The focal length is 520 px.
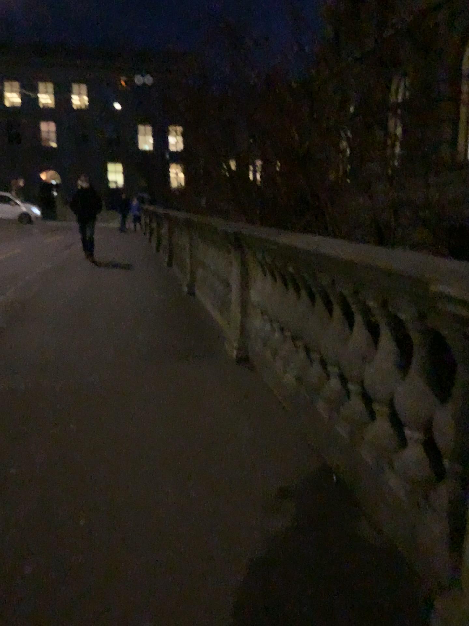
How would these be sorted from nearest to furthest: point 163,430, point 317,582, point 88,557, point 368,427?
1. point 317,582
2. point 88,557
3. point 368,427
4. point 163,430

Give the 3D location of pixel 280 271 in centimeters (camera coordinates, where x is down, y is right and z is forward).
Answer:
(-23, 31, 343)

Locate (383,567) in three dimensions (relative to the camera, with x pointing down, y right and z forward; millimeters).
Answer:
(947, 544, 1901)

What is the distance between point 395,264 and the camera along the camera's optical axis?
1.88 metres

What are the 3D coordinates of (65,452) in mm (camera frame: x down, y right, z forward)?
(793, -909, 2844)

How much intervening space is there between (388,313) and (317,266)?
58cm

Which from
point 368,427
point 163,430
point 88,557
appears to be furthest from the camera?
point 163,430

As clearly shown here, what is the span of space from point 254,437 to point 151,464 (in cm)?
61

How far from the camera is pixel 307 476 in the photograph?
2494 millimetres

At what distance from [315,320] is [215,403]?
95cm

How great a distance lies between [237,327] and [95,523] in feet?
8.10

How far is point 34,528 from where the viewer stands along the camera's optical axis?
219 centimetres

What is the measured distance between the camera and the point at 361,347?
2387mm

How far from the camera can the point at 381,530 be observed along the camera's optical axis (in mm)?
2012

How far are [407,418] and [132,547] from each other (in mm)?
1191

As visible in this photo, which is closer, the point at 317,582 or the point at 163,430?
the point at 317,582

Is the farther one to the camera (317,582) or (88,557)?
(88,557)

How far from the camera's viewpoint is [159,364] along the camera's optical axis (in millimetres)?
4289

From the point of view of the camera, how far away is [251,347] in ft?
13.6

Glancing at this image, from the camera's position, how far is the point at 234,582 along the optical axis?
1846 millimetres

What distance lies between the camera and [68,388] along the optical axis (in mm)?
3797

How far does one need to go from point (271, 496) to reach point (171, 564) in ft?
1.97
